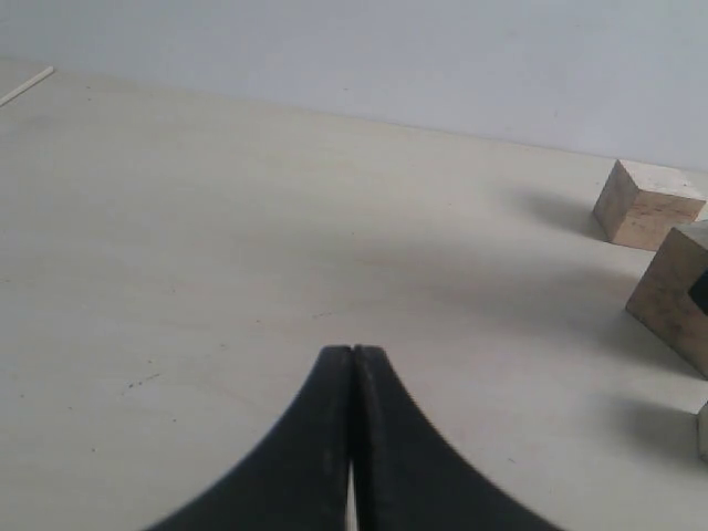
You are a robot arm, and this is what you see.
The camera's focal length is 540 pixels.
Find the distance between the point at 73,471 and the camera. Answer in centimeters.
27.0 centimeters
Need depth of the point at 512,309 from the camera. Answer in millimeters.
402 millimeters
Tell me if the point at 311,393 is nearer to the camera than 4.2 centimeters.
No
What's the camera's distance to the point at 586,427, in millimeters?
322 millimeters
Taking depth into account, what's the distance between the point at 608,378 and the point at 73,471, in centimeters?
31.6 centimeters
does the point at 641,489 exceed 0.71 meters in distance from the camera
No
